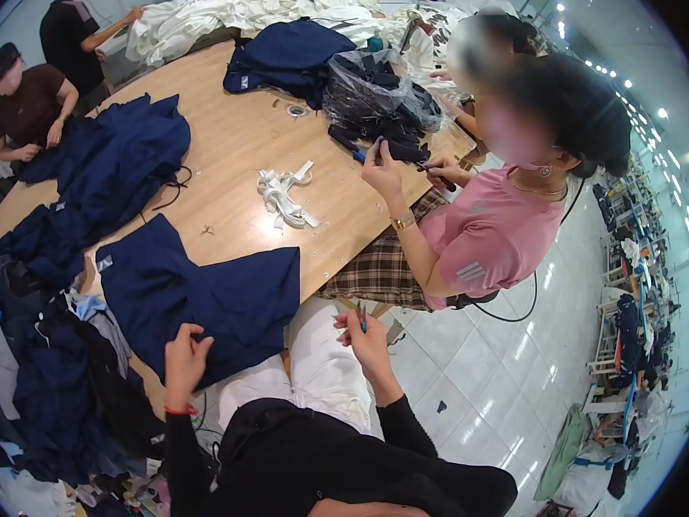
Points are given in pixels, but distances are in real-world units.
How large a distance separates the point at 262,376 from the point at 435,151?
3.100 ft

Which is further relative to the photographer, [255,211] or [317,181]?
[317,181]

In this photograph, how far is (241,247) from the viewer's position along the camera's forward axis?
2.030 ft

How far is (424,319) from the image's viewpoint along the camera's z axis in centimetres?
158.5

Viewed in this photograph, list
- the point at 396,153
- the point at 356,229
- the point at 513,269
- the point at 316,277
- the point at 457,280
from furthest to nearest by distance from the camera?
the point at 356,229 → the point at 316,277 → the point at 396,153 → the point at 457,280 → the point at 513,269

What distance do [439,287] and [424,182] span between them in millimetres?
434

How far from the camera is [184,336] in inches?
16.04

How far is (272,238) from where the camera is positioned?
640mm

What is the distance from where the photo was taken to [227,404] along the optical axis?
1.689 feet

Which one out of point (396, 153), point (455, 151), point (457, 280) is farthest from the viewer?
point (455, 151)

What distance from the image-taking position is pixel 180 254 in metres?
0.557

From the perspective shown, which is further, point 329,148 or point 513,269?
point 329,148

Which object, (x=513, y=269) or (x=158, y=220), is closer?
(x=513, y=269)

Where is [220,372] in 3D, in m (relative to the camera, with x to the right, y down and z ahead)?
(-0.265, 0.250, 0.490)

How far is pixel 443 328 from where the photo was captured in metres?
1.594

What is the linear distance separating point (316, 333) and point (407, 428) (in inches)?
13.26

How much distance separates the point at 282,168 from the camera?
0.707 meters

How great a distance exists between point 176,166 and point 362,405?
0.803 metres

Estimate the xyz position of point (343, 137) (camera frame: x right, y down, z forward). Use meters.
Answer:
(0.002, -0.385, 0.781)

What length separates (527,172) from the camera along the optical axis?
15.47 inches

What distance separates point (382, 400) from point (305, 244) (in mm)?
409

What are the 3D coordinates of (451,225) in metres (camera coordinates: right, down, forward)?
(0.225, -0.069, 0.522)

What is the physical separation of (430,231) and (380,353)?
1.168 feet
